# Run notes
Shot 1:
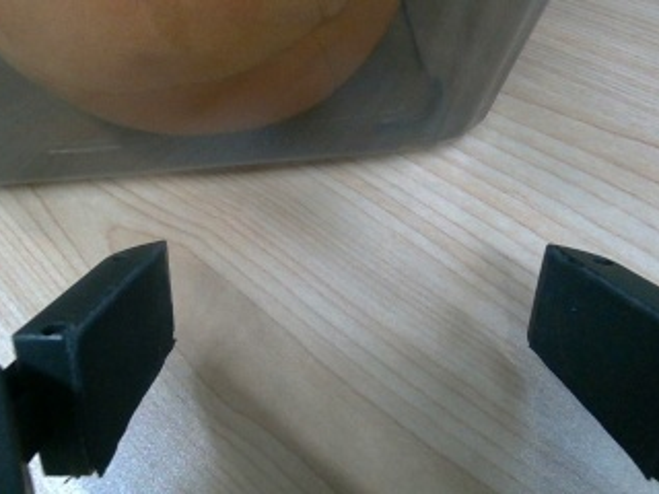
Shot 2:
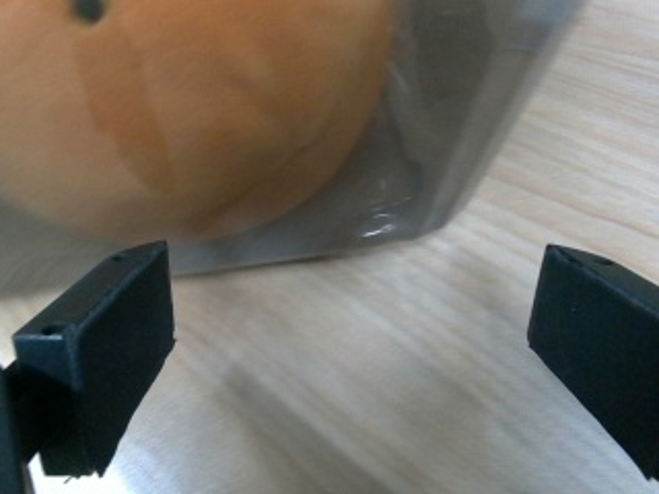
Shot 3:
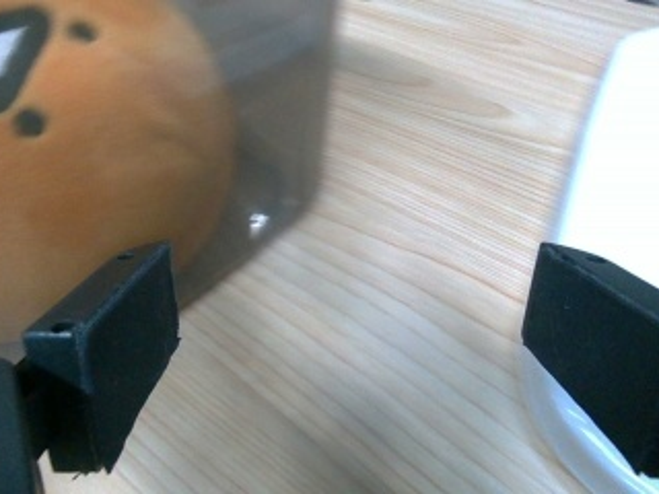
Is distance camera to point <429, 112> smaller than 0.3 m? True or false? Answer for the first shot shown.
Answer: True.
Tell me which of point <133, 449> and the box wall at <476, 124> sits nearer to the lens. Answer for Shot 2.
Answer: point <133, 449>
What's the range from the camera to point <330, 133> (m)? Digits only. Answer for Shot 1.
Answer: 0.127
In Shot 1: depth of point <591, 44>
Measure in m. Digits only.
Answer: 0.166
